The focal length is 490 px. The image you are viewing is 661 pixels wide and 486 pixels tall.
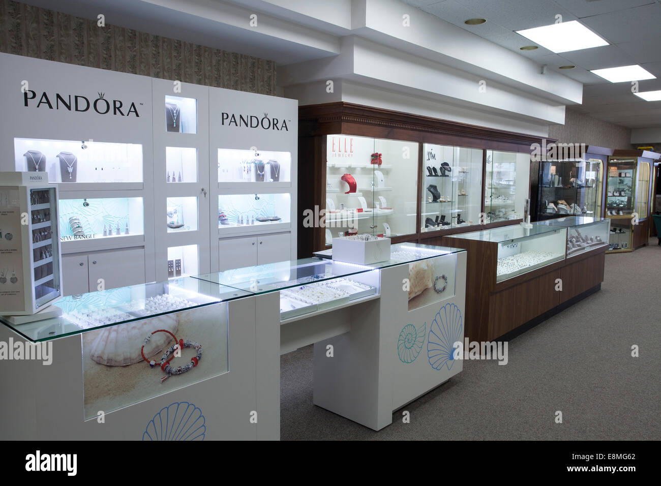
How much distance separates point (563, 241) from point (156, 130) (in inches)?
201

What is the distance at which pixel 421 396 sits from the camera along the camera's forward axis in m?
3.91

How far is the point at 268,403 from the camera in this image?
2686mm

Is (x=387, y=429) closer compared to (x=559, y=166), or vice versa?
(x=387, y=429)

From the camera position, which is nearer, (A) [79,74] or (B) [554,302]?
(A) [79,74]

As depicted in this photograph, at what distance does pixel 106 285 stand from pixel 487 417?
120 inches

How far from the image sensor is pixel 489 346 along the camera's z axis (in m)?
4.94

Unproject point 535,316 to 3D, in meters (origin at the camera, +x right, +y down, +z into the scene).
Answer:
(2.41, 0.87, 5.77)

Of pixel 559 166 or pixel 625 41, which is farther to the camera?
pixel 559 166

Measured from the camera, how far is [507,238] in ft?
17.2

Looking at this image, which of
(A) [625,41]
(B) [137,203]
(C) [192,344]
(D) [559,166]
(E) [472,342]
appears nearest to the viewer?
(C) [192,344]

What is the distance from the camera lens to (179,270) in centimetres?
441

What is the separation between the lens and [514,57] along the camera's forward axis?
21.6 ft

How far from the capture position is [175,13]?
12.3ft

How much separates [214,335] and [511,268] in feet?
12.4

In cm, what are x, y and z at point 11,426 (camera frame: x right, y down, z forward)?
(-130, 75, 200)

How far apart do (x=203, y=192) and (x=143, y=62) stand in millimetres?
1281

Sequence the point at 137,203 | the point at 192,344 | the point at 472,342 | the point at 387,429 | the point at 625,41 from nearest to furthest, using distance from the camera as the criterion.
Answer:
the point at 192,344
the point at 387,429
the point at 137,203
the point at 472,342
the point at 625,41

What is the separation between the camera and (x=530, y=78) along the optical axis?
23.0 ft

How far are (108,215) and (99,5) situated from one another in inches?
62.3

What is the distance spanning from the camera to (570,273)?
6621 millimetres

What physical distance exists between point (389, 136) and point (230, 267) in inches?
97.0

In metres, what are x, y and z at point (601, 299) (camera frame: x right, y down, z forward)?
(3.97, 0.83, 7.19)
